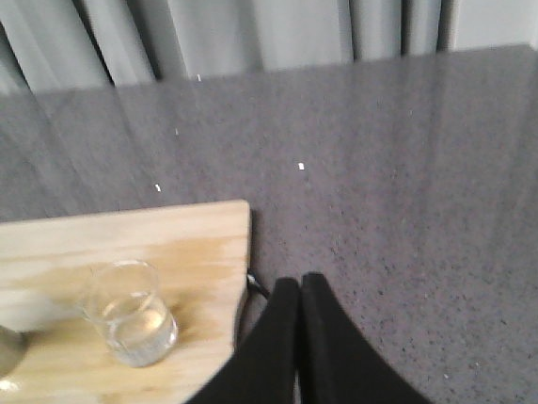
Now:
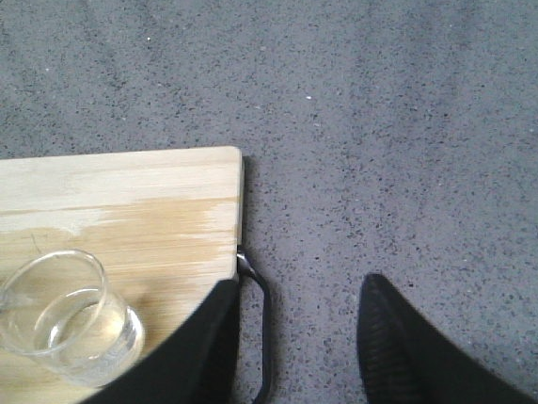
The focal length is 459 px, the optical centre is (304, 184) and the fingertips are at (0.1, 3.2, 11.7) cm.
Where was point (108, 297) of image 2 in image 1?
[155, 298]
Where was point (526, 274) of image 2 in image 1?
[469, 281]
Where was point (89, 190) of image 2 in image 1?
[134, 236]
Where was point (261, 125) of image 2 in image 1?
[265, 187]
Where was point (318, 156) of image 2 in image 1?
[309, 206]
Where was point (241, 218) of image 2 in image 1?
[249, 250]
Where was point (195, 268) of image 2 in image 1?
[215, 285]
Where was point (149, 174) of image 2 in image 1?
[178, 223]
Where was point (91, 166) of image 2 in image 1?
[134, 219]
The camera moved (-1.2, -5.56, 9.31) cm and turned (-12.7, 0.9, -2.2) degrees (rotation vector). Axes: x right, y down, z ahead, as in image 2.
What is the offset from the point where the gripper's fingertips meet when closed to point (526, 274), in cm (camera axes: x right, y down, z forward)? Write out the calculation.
In image 1: (469, 281)
Lens distortion: small
With the camera's turn undone = (469, 281) rotated by (12.7, -0.9, 2.2) degrees = (455, 184)
Parallax in y = 184 − 274 = -90 px
Pixels from centre = 184 − 184 = 0 px
Depth = (focal length × move down − pixels from centre × move ahead) / parallax = (459 × (-5.56) − 0 × 9.31) / (-90) = (-2552.04 − 0) / (-90) = -2552.04 / (-90) = 28.4 cm
Right of the camera ≈ 13.5 cm
Down from the camera ≈ 5.5 cm
Offset = (right, down, depth) − fingertips = (13.5, 5.5, 28.4) − (0.1, 3.2, 11.7) = (13.4, 2.3, 16.7) cm
Is that point where the fingertips would close? no
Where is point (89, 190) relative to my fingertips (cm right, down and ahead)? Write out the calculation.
In image 1: (134, 236)
Lens distortion: small
With the camera's turn undone = (134, 236) rotated by (12.7, -0.9, 2.2) degrees = (126, 127)
Parallax in y = 127 − 190 = -63 px
Pixels from centre = 127 − 184 = -57 px
Depth = (focal length × move down − pixels from centre × move ahead) / parallax = (459 × (-5.56) − (-57) × 9.31) / (-63) = (-2552.04 − (-530.67)) / (-63) = -2021.37 / (-63) = 32.1 cm
Right of the camera ≈ -14.9 cm
Down from the camera ≈ 0.5 cm
Offset = (right, down, depth) − fingertips = (-14.9, 0.5, 32.1) − (0.1, 3.2, 11.7) = (-15.0, -2.7, 20.4) cm
Is that point where the fingertips would close? no
